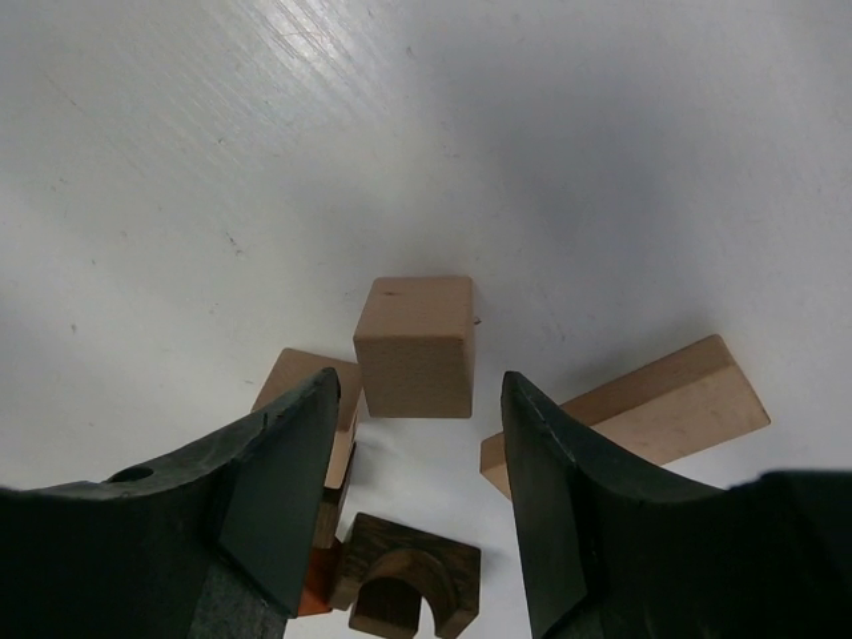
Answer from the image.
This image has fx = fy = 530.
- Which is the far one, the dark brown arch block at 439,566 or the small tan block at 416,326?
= dark brown arch block
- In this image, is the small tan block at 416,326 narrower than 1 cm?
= No.
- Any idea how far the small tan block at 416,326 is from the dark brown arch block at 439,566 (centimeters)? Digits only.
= 13.8
